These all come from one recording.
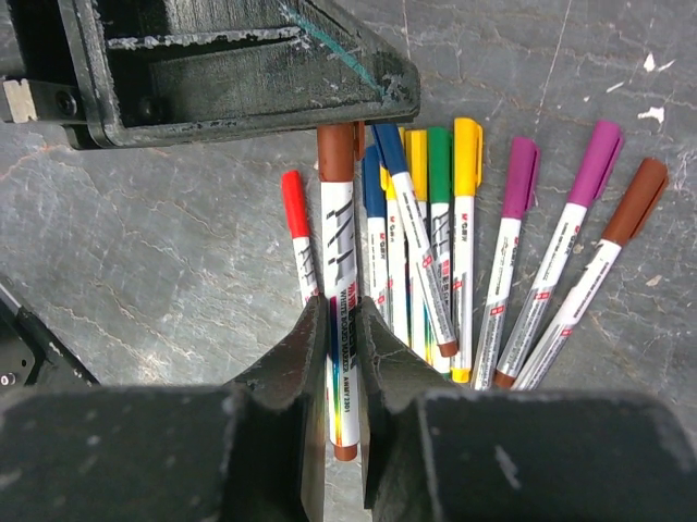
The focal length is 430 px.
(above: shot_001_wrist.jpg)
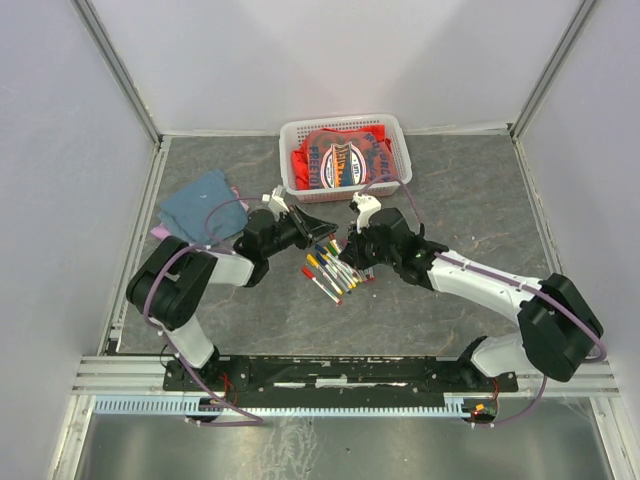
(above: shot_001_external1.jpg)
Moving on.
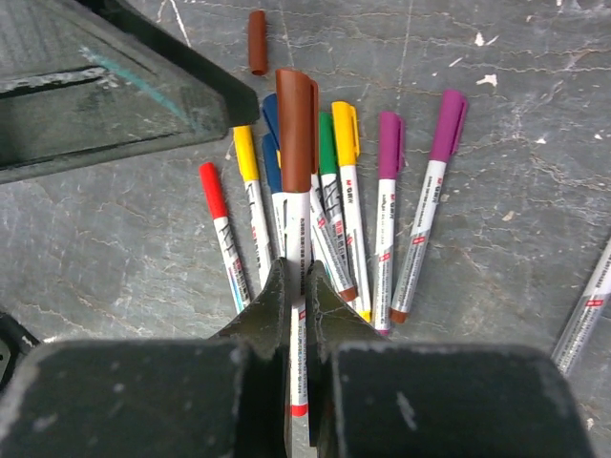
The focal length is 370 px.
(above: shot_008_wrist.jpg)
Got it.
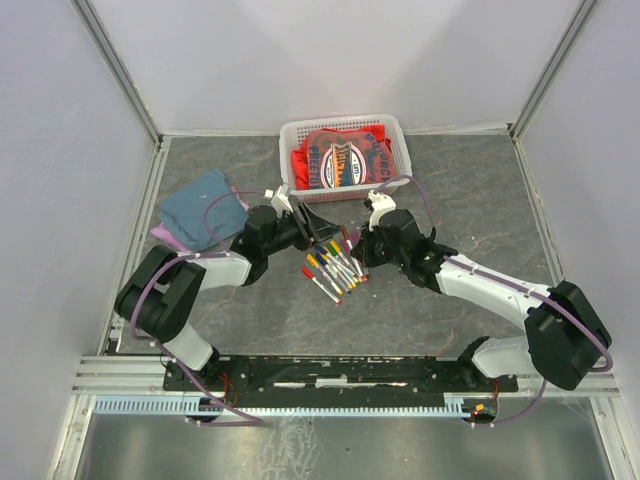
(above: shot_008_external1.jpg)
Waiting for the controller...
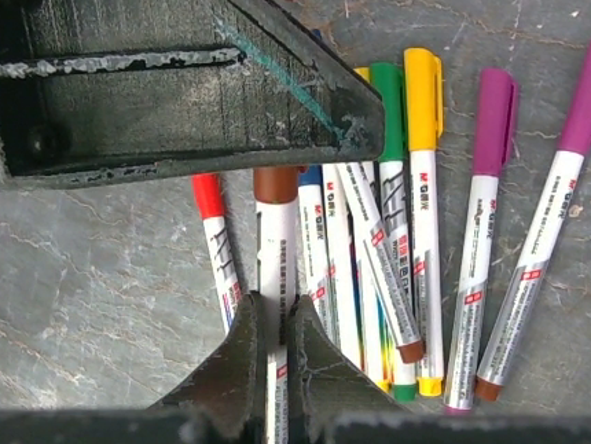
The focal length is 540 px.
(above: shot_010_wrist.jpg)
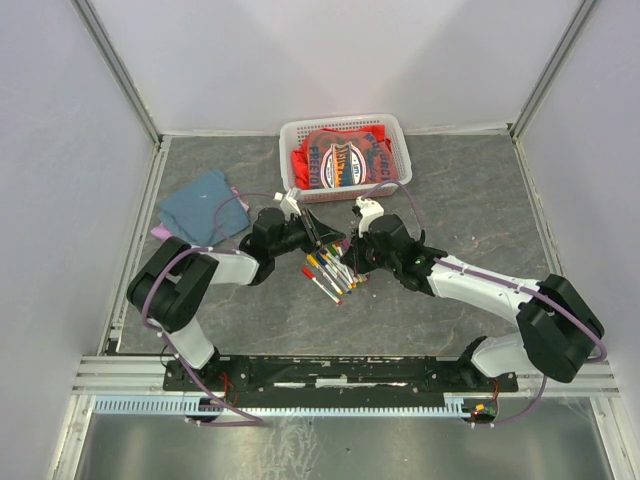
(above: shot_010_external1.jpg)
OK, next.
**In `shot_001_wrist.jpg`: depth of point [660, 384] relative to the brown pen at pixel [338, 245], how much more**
about 6.7 centimeters

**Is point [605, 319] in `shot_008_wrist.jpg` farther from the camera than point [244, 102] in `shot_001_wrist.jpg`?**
yes

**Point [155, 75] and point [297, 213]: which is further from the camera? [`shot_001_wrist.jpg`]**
point [297, 213]

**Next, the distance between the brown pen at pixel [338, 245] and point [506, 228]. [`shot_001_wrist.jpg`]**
about 11.8 centimeters

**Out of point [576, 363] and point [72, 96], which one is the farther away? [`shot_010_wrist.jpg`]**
point [576, 363]

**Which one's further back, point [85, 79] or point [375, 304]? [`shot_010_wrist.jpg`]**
point [375, 304]

